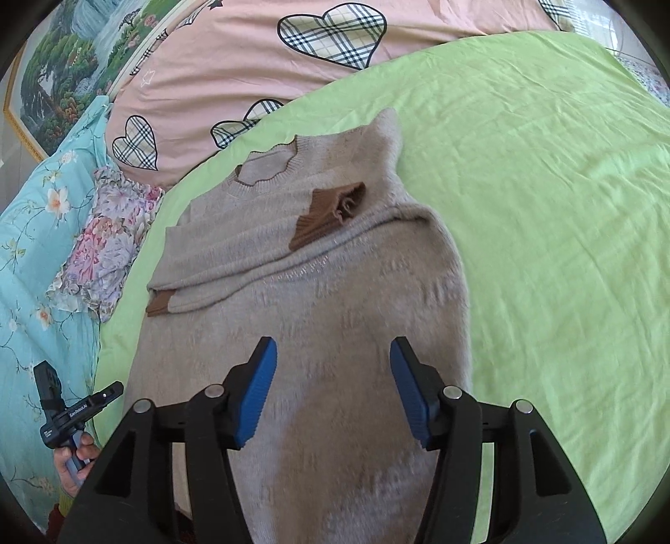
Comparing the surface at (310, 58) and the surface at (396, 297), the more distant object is the surface at (310, 58).
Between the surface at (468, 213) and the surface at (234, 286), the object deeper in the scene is the surface at (234, 286).
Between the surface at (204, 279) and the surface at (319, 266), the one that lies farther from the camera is the surface at (204, 279).
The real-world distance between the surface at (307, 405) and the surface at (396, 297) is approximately 0.098 m.
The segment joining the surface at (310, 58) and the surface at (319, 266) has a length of 0.450 m.
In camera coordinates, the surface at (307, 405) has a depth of 0.168 m.
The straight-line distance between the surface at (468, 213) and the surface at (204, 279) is 0.287 m.
